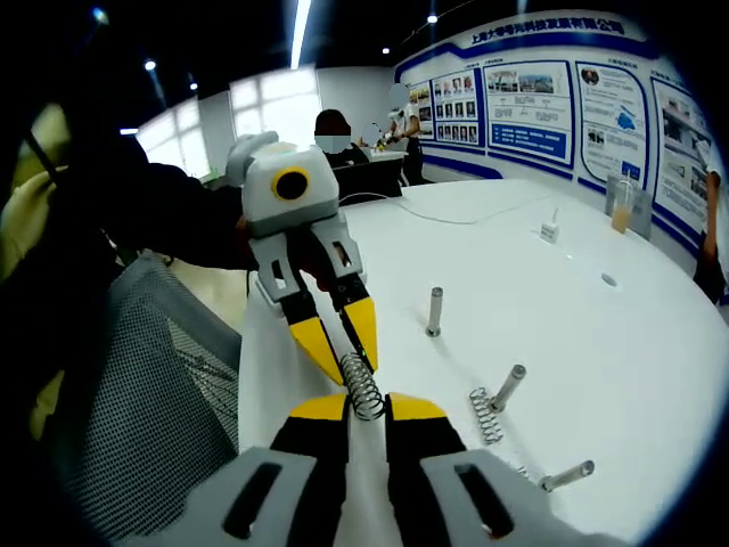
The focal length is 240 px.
(1) How far from the camera would you say point (230,308) is (millimeters)?
Solution: 1607 mm or so.
(2) I'd like the distance from the camera to point (500,292). Report lengths in millimeters.
Solution: Close to 295 mm.
(3) Who is nearer to the camera, point (329,141) or point (311,173)?
Solution: I'd say point (311,173).
